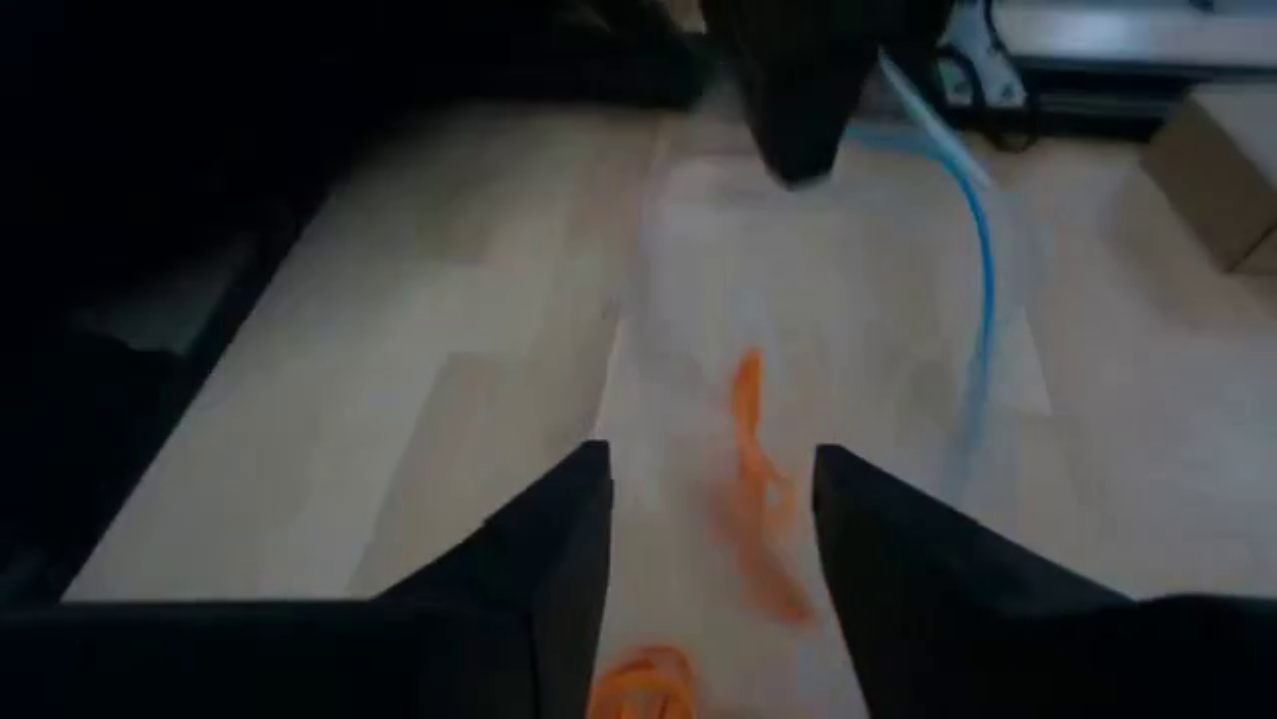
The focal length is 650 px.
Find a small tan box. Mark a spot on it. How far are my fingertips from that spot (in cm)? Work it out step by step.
Where the fingertips would meet: pixel (708, 471), depth ≈ 10.9 cm
Small tan box: pixel (1212, 150), depth ≈ 36.3 cm
Forward = object depth - fingertip depth = 36.3 - 10.9 = 25.4 cm
Right of the fingertips ≈ 31.2 cm
Down from the fingertips ≈ -13.9 cm
Total distance = sqrt(forward^2 + right^2 + down^2) = sqrt(25.4^2 + 31.2^2 + (-13.9)^2) = 42.6 cm
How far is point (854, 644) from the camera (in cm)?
8.6
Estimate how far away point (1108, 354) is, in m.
0.327
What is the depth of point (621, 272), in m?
0.368
